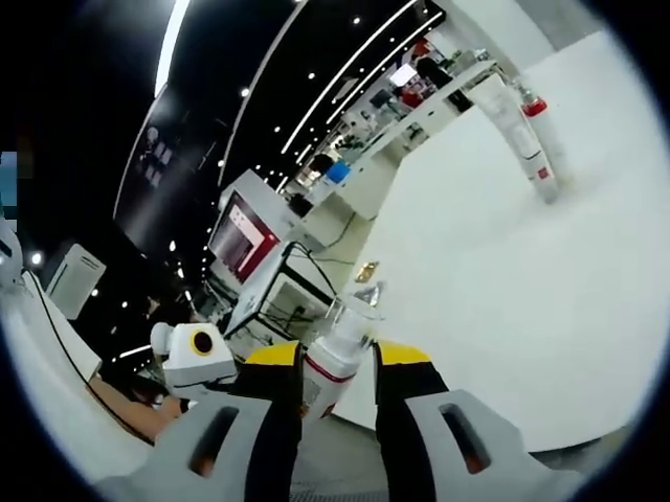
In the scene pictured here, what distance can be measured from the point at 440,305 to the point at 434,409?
27.5 centimetres

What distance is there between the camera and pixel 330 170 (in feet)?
10.324

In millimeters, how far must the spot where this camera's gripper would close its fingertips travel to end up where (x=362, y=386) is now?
227

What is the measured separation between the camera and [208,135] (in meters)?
0.492

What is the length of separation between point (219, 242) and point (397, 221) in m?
0.630

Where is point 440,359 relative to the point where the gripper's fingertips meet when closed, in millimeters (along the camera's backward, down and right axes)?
(-99, 84, 116)

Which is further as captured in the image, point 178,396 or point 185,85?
point 185,85

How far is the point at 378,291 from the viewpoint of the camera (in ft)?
1.477

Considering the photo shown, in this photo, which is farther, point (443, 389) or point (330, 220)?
point (330, 220)

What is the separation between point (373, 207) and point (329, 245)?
1.307 metres

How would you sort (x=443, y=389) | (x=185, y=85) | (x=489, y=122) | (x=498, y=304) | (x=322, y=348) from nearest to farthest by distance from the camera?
(x=443, y=389)
(x=322, y=348)
(x=498, y=304)
(x=489, y=122)
(x=185, y=85)

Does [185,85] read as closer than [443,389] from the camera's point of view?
No

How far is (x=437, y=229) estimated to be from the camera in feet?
1.438

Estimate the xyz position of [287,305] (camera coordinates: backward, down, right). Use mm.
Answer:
(-2120, 591, -492)

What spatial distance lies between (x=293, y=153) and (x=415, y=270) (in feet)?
18.200

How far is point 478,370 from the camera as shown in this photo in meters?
0.173

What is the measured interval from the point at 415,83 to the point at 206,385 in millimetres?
5126

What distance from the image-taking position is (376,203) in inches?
117.64

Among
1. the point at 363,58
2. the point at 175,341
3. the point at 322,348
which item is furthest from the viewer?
the point at 363,58

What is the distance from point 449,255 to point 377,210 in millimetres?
2805

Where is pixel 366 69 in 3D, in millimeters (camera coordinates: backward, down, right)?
(-4331, -4582, 779)

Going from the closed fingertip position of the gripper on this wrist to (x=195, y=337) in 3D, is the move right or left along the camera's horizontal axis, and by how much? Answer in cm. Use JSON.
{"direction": "left", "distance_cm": 15.7}

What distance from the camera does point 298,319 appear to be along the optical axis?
2184 mm

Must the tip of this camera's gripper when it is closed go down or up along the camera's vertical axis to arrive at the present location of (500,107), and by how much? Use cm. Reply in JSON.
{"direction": "up", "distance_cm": 22.7}

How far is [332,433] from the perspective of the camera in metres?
0.248

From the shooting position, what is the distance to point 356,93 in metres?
4.723

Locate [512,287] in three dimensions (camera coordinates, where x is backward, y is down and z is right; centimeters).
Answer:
(-20.5, 5.0, 21.5)
